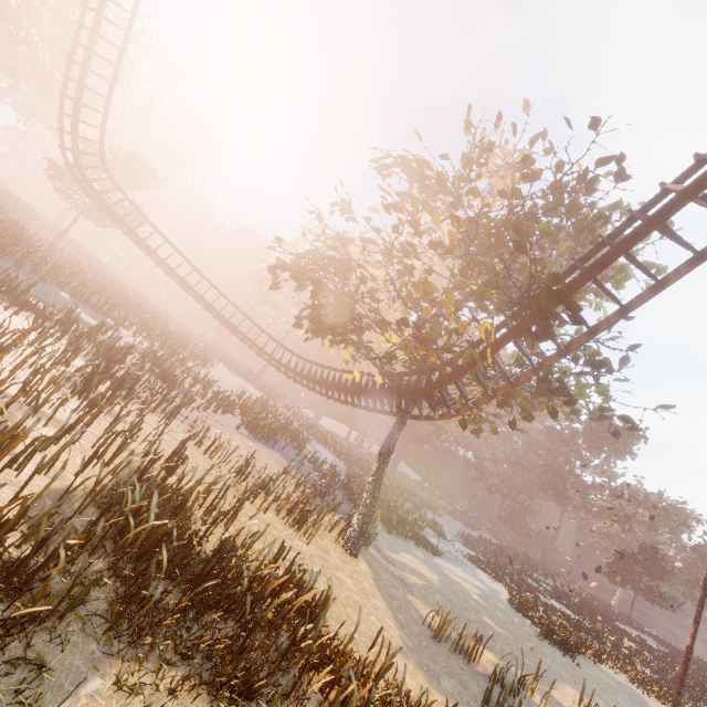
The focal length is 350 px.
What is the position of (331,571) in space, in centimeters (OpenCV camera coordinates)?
(-73, 736, 1192)

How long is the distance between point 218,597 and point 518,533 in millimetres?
68086

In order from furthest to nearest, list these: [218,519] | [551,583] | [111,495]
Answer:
[551,583] → [218,519] → [111,495]

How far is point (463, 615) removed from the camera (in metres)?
16.0

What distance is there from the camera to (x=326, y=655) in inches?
309

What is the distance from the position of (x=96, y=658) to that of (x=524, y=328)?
1170 centimetres

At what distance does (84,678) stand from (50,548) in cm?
186

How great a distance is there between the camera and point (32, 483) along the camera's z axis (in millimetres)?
6395

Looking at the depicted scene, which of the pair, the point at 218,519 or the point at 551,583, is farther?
the point at 551,583

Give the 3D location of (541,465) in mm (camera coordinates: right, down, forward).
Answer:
(28672, 17069, 53812)

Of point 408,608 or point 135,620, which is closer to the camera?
point 135,620

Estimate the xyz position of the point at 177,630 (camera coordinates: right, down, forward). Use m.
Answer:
(-2.79, 4.38, 5.60)

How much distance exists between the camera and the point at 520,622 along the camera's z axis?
1934cm

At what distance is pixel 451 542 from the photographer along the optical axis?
3391cm

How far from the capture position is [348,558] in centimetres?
1413

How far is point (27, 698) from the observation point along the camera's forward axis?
12.7ft

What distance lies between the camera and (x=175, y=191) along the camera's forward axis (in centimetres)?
6144

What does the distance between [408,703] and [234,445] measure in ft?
38.2

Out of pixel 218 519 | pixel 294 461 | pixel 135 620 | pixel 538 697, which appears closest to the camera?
pixel 135 620

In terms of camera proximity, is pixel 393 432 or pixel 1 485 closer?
pixel 1 485

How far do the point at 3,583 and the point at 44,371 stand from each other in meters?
5.41

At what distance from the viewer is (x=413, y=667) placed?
9.73m

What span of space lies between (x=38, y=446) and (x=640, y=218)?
1451 centimetres
